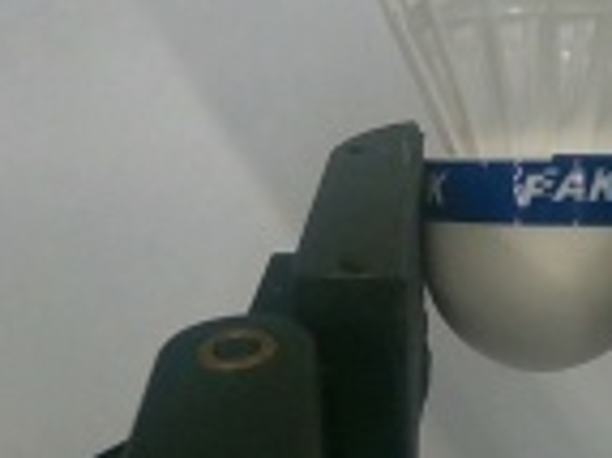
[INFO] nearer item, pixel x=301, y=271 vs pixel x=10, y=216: Pixel x=301, y=271.
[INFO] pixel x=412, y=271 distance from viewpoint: 8 cm.
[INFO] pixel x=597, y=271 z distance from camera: 9 cm.
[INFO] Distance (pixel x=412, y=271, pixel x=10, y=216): 12 cm.
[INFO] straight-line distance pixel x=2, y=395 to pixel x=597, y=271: 12 cm.
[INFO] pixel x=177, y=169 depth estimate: 18 cm.
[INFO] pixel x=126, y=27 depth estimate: 20 cm.
